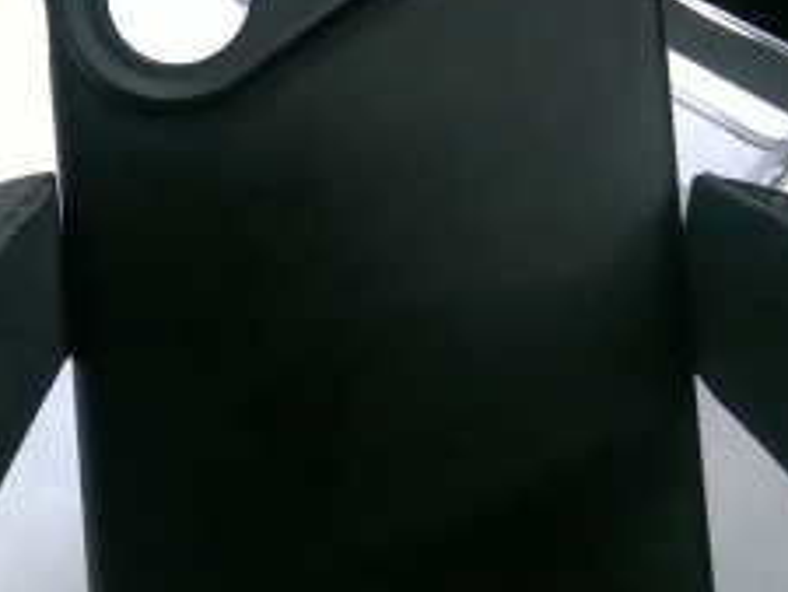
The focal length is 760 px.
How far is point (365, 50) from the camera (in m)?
0.095
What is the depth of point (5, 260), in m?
0.079
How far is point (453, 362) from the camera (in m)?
0.090
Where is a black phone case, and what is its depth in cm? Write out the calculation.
Position in the image: (376, 232)
Opposite edges: (66, 226), (674, 184)
Span in pixels = √((674 − 66)² + (226 − 184)²) = 609 px
Real span ≈ 7.6 cm
Distance from the camera = focal length × real span ÷ span in pixels = 760 × 7.6 ÷ 609 = 9.5 cm
